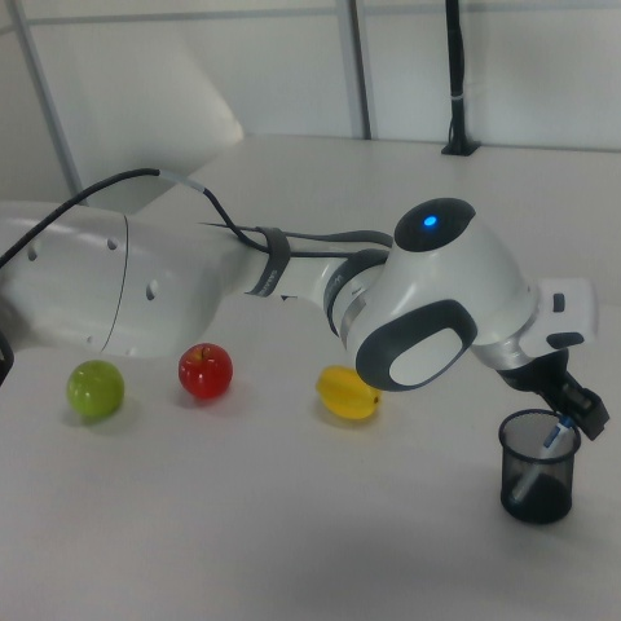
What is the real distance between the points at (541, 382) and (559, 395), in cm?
3.2
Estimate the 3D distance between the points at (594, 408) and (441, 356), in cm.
20.0
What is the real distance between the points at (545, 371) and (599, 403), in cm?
6.7
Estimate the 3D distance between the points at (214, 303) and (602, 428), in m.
0.468
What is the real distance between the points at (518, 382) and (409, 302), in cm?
18.1
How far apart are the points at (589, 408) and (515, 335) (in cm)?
12.9
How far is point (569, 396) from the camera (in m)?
0.792
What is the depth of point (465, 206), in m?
0.668
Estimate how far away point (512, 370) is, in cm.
76.7
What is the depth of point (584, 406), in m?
0.778
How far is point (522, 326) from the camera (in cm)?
71.5
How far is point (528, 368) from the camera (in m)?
0.760
